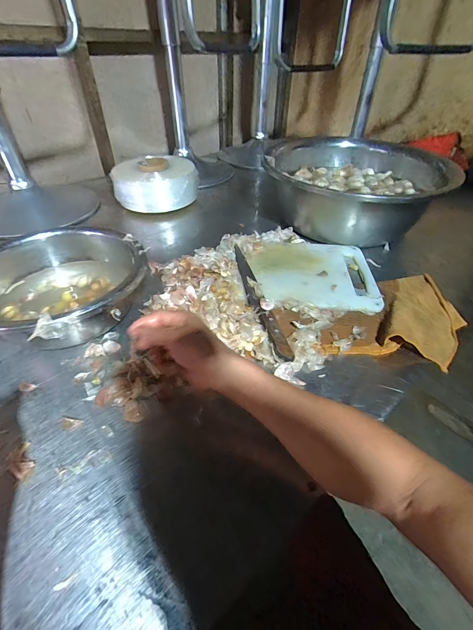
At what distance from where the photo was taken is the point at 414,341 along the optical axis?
1.578 feet

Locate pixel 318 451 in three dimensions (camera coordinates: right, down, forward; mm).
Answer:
(90, 149, 319)

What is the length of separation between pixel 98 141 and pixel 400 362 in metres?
1.239

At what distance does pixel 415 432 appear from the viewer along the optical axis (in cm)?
128.1

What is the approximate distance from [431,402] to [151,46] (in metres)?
1.883

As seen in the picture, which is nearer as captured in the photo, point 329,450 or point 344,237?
point 329,450

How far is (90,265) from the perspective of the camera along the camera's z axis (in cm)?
62.2

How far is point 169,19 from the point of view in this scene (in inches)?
33.11

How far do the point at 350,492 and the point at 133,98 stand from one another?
4.586 ft

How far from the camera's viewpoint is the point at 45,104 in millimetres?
972

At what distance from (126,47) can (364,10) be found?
0.876 m

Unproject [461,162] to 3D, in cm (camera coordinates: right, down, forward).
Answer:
(76.0, -51.5, 98.2)

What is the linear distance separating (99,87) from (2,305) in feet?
3.149

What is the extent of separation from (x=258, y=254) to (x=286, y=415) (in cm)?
43.5

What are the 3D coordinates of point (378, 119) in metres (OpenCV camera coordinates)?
(0.606, -0.834, 1.241)

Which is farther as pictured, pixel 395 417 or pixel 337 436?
pixel 395 417

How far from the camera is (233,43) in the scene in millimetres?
1201

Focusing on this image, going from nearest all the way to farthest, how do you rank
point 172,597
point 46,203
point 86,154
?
1. point 172,597
2. point 46,203
3. point 86,154

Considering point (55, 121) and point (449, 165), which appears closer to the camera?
point (449, 165)

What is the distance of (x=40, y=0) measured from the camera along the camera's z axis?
812 mm

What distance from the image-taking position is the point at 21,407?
0.408m

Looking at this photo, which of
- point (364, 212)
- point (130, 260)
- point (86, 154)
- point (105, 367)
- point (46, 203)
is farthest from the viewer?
point (86, 154)

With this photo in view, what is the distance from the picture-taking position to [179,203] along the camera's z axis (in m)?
0.868
